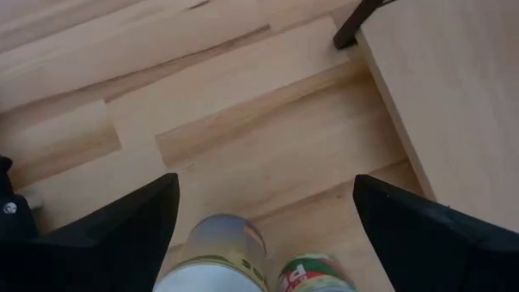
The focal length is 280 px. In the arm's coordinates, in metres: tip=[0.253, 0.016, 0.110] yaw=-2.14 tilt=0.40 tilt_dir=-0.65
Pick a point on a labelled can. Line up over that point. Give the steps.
Labelled can: at (311, 274)
Spot straight below the gripper: (254, 170)
Gap right in the picture ≈ 0.038 m
Gap up in the picture ≈ -0.073 m
Picture right, in the arm's axes = (cos(yaw), sin(yaw)) = (cos(-2.14), sin(-2.14)) = (-0.539, -0.842)
Picture up, in the arm's axes = (-sin(yaw), cos(yaw)) = (0.842, -0.539)
Move = gap right * picture right + gap up * picture up = 0.038 * (-0.539, -0.842) + (-0.073) * (0.842, -0.539) = (-0.082, 0.007) m
Target = tip + move = (0.253, 0.016) + (-0.082, 0.007) = (0.171, 0.023) m
Distance to move = sqrt((-0.082)^2 + 0.007^2) = 0.082 m
Lined up before the move (within 0.02 m)? 0.082 >= 0.02, so no
